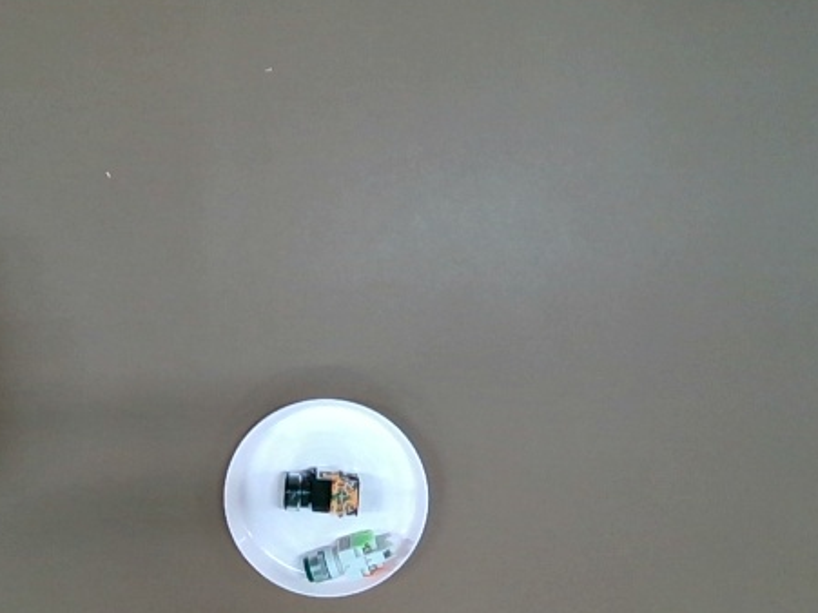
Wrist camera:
> Estimate the small white plate's real width, not how big it looks in the image.
I'd say 7.3 in.
> Work out how far the small silver-and-green switch at (345, 563) is from the camera's viewpoint.
About 24.9 in from the camera.
> Depth of the orange switch at (321, 488) from the viewer?
24.6 in from the camera.
> What depth does the camera see the small white plate at?
Roughly 25.7 in from the viewpoint.
